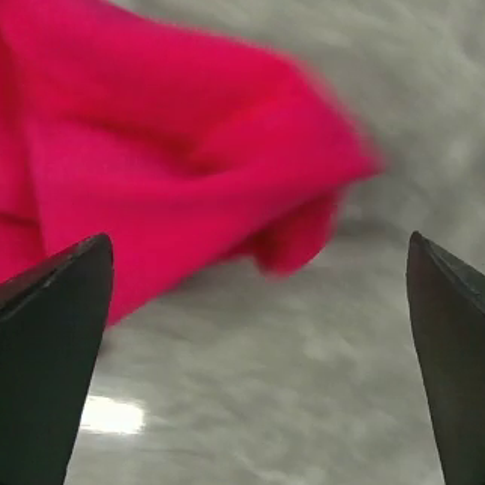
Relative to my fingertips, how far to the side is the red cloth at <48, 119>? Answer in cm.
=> Left 11.4 cm.
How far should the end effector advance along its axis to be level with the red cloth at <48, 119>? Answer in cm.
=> 13.8 cm.
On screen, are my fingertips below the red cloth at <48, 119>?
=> Yes.
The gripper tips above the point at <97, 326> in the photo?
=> Yes.
